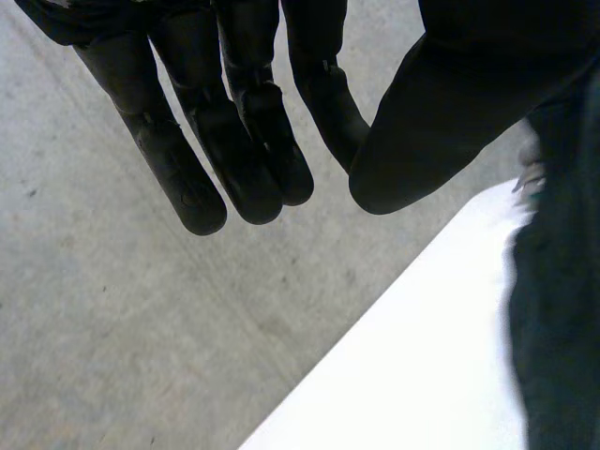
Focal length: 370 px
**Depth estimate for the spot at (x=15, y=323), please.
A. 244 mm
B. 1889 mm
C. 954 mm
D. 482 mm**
D

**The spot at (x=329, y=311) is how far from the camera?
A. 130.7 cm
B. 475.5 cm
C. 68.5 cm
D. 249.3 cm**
C

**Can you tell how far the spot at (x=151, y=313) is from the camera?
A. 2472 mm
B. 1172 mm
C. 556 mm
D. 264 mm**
C

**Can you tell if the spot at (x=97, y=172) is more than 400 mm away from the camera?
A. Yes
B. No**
A

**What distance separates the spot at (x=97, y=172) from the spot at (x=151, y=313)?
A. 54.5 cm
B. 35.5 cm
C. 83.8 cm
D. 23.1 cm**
D

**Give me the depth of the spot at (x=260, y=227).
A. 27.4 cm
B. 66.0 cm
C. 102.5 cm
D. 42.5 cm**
B

